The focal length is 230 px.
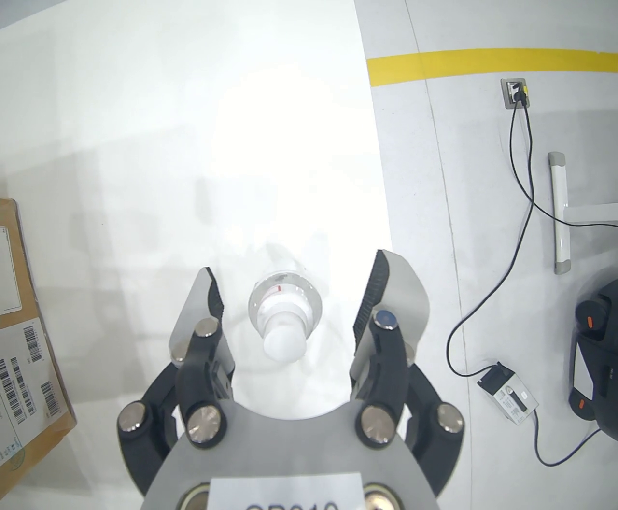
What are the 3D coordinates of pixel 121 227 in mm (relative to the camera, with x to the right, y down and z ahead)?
(-153, -25, 194)

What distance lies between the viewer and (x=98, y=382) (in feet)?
0.695

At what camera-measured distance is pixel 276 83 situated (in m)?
0.185

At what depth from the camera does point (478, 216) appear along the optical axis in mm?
826

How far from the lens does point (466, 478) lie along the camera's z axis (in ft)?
3.147

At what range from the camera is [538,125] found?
79.8 centimetres

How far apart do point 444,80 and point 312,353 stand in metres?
1.048

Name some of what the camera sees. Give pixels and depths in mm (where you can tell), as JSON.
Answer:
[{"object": "white table", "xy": [240, 121], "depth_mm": 188}, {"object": "upright clear plastic white-capped bottle", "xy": [285, 314]}]

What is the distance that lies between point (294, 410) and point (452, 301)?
2.799 feet

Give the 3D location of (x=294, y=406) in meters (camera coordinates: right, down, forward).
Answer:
(-0.006, 0.146, 0.225)

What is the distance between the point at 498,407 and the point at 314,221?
4.136ft

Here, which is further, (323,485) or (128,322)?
(128,322)

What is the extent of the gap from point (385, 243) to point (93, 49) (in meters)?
0.305

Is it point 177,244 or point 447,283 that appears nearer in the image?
point 177,244

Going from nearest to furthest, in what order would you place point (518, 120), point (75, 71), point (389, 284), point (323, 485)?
point (323, 485) → point (389, 284) → point (75, 71) → point (518, 120)

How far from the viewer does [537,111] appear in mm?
793

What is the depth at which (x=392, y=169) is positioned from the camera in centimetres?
79.5

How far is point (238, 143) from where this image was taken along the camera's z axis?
0.190 meters
